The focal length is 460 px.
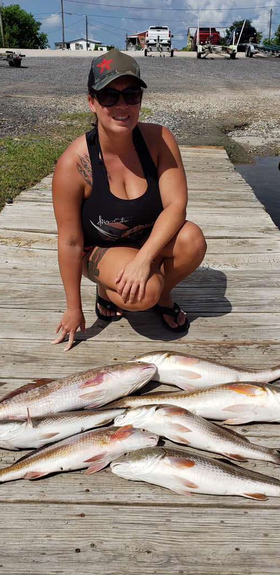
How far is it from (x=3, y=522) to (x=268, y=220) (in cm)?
464

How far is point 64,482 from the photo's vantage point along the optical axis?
2.18 metres

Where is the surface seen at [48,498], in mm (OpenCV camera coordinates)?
(-421, 971, 2092)

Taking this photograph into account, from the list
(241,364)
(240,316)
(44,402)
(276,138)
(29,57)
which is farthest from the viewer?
(29,57)

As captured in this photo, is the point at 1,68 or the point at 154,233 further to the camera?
the point at 1,68

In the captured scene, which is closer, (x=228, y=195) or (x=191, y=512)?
(x=191, y=512)

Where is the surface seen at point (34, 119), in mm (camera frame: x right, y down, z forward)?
(-2930, -4662, 12637)

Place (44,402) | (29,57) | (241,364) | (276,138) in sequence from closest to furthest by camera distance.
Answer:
(44,402) → (241,364) → (276,138) → (29,57)

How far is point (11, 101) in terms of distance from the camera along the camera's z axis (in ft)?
51.5

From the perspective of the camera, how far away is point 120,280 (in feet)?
9.48

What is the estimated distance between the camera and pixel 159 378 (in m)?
2.77

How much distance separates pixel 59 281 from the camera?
4.10 m

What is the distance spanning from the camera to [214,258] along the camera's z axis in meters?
4.61

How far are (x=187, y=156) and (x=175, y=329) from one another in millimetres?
6216

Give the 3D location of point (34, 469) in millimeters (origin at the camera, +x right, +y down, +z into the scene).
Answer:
(-497, 860, 2156)

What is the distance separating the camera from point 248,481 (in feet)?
6.74

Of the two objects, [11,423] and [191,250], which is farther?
[191,250]

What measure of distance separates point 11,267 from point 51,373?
173cm

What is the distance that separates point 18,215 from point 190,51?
151 ft

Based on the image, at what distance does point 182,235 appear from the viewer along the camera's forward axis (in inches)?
123

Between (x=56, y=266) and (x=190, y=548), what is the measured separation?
300 cm

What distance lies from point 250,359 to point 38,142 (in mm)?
8382

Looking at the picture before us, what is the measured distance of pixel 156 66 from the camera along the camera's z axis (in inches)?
1117
